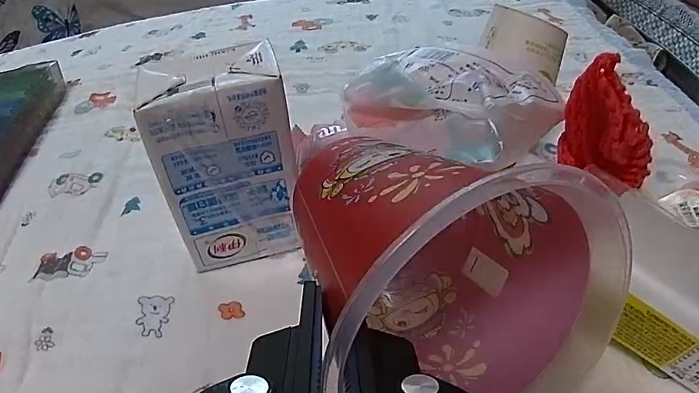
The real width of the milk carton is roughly 62 millimetres.
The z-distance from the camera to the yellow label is 144 millimetres.
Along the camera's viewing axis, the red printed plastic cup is 140 millimetres out.
